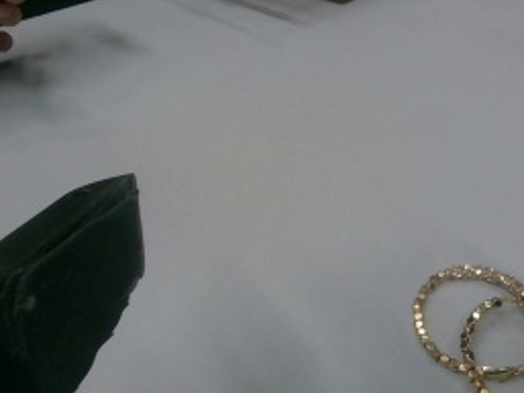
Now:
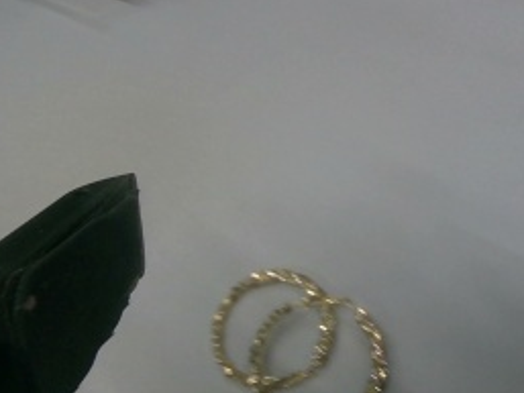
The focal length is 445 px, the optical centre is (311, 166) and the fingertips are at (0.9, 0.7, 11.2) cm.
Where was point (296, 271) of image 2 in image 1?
[500, 271]
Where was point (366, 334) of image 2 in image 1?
out of view
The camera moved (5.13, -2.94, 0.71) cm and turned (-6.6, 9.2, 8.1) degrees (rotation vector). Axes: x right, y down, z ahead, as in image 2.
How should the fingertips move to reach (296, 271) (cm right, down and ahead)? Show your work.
Same point in image 1: (500, 271)
Lens distortion: small
Corrected for the turn = (500, 271) rotated by (6.6, -9.2, -8.1) degrees = (426, 193)
Disparity in x = 426 - 296 = 130 px
Pixels from centre = 426 - 311 = 115 px
Depth = (focal length · move right - pixels from centre · move ahead) / disparity = (445 · 5.13 - 115 · 0.71) / 130 = (2282.85 - 81.65) / 130 = 2201.2 / 130 = 16.9 cm
Right of the camera = (x - centre x) · depth / focal length = (296 - 311) · 16.9 / 445 = -0.6 cm
Down from the camera = (y - centre y) · depth / focal length = (271 - 166) · 16.9 / 445 = 4.0 cm
From the fingertips = (right, down, depth) - fingertips = (-0.6, 4.0, 16.9) - (0.9, 0.7, 11.2) = (-1.5, 3.3, 5.7) cm
Between the fingers? no
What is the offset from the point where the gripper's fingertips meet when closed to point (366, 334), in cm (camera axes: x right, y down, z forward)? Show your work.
Same point in image 1: out of view, so can't triangulate
Depth by eye ≈ 15.2 cm
Right of the camera = (x - centre x) · depth / focal length = (366 - 311) · 15.2 / 445 = 1.9 cm
Down from the camera = (y - centre y) · depth / focal length = (334 - 166) · 15.2 / 445 = 5.7 cm
From the fingertips = (right, down, depth) - fingertips = (1.9, 5.7, 15.2) - (0.9, 0.7, 11.2) = (1.0, 5.0, 4.0) cm
Between the fingers? no
